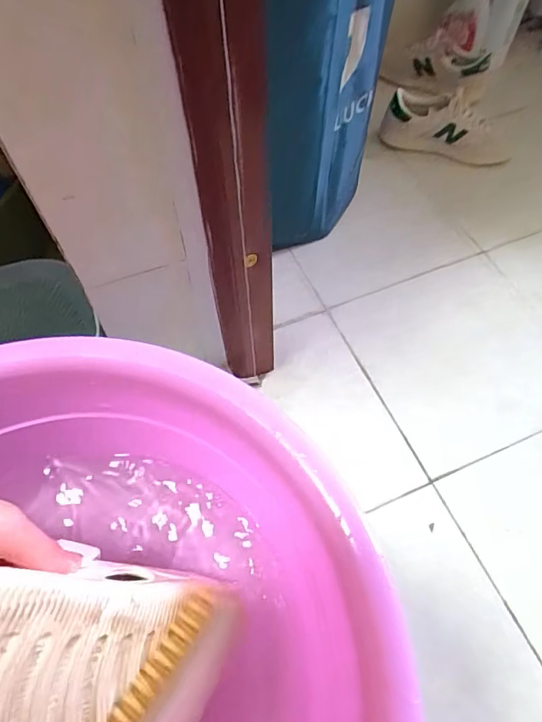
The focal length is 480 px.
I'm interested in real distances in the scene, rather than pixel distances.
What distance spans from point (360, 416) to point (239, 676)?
371 millimetres

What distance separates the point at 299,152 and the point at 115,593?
60.4 cm

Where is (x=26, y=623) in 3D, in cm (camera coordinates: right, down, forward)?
(-10.8, 11.6, 21.1)

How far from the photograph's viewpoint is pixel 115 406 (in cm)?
36.0

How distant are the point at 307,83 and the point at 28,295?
422 millimetres

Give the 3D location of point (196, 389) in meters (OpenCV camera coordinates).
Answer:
(-0.049, 0.019, 0.316)

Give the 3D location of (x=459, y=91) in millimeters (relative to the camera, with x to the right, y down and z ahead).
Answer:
(349, -499, 885)

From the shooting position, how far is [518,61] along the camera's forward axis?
1140 mm

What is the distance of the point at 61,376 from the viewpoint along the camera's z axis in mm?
333

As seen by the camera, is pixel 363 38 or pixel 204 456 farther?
pixel 363 38

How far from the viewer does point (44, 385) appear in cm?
33.7

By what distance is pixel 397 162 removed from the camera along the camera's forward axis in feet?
3.239

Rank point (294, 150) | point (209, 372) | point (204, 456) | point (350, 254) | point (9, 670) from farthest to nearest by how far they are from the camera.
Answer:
point (350, 254), point (294, 150), point (204, 456), point (209, 372), point (9, 670)

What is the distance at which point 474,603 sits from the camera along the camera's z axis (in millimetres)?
548

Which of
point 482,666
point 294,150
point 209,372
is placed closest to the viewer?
point 209,372

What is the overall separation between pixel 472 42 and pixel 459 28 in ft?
0.158

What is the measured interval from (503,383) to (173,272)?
0.515 meters

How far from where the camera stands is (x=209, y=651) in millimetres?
270

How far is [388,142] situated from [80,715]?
3.307 feet

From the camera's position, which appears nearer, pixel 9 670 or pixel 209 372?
pixel 9 670

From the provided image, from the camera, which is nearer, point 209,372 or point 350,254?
point 209,372

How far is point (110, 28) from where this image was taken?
296 mm

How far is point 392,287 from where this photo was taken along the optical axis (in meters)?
0.786
